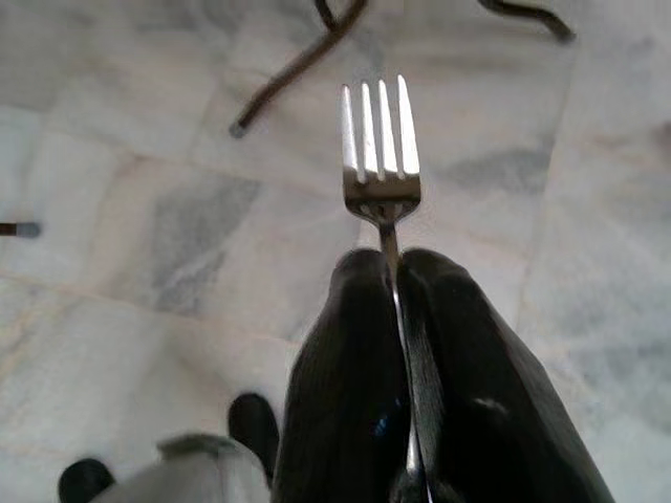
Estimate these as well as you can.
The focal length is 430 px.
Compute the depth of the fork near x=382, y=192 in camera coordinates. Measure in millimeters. Roughly 118 mm.
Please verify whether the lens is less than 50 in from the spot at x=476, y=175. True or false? true
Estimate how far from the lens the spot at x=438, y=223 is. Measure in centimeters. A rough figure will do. It's roughly 70 cm from the lens.
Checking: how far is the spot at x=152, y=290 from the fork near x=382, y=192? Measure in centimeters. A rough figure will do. Straight line: 65 cm.
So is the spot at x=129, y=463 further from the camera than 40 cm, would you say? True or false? true
